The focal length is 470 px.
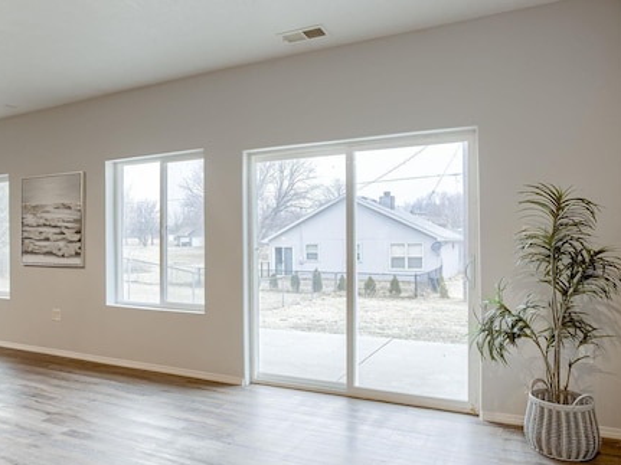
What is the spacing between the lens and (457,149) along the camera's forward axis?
355cm

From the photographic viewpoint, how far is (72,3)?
2.85 meters

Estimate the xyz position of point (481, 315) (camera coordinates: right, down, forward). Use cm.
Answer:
(116, 58, 338)

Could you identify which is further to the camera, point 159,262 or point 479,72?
point 159,262

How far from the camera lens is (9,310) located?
17.0 ft

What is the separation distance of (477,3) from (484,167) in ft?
3.39

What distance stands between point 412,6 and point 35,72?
123 inches

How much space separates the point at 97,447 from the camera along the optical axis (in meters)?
2.67

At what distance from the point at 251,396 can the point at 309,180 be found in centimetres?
181

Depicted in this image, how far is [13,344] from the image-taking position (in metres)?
5.14

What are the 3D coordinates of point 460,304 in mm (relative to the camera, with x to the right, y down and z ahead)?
(1056, 519, 3507)

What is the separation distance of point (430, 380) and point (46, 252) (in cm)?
412

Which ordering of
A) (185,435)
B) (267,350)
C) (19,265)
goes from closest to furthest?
(185,435)
(267,350)
(19,265)

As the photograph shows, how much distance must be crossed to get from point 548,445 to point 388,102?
2.42 meters

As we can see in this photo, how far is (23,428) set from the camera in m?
2.90

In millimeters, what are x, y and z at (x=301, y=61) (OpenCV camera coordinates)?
(-82, -1368, 3863)

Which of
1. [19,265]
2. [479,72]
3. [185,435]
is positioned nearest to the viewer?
[185,435]

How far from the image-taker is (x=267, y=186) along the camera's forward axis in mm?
4106

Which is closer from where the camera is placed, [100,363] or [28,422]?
[28,422]

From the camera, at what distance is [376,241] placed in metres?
3.74

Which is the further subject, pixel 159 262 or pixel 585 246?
pixel 159 262

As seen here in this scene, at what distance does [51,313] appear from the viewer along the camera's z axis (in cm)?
492

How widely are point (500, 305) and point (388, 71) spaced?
1838 mm
